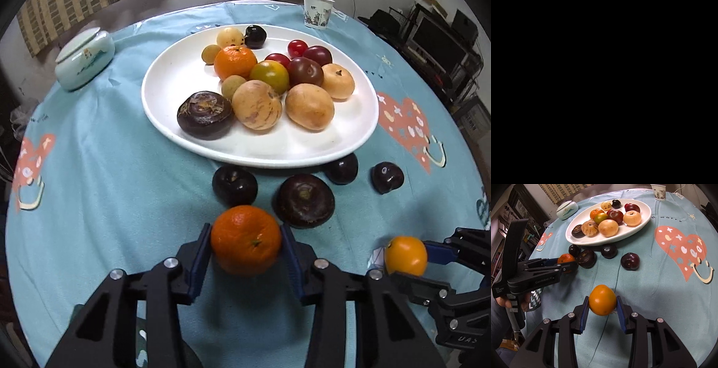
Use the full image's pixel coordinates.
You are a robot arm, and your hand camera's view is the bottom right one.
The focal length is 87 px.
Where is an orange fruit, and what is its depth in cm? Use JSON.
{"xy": [602, 300], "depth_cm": 10.1}
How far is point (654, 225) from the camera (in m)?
0.161
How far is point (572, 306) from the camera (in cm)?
15.7
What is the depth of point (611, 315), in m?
0.128
